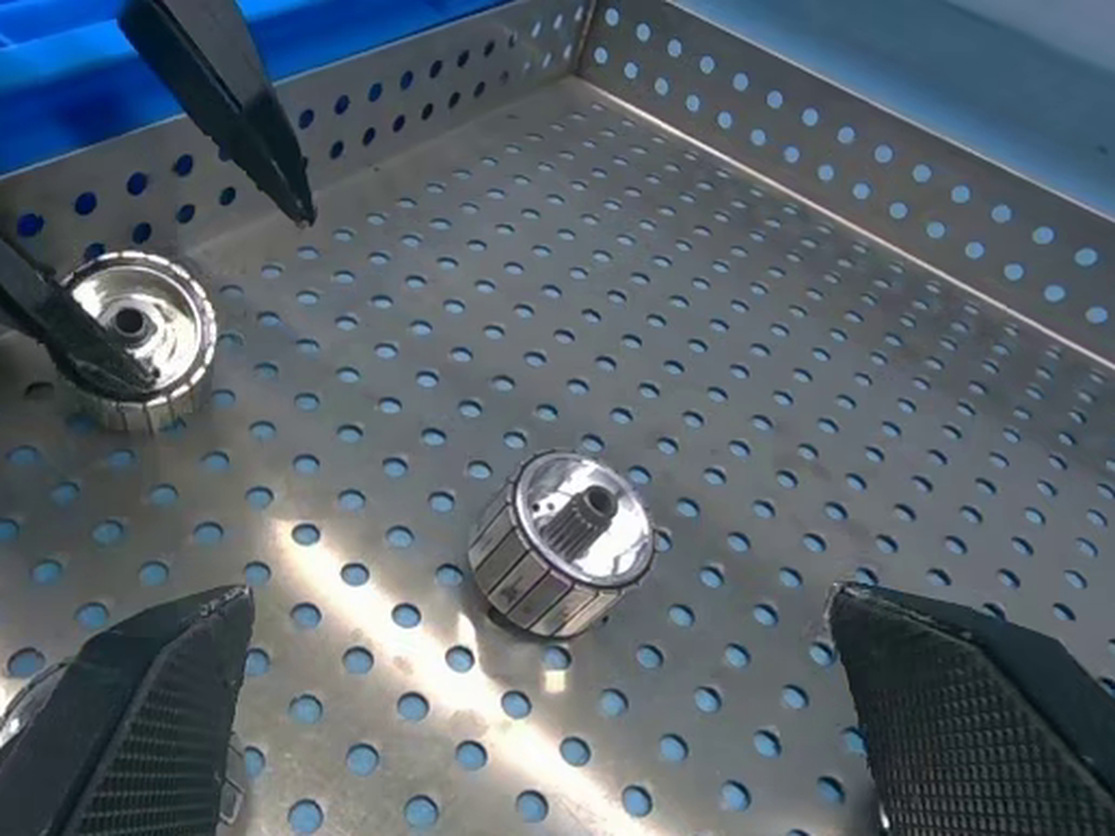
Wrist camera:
The shiny silver ribbed roller seen at (562,538) is approximately 1.9 in in width.
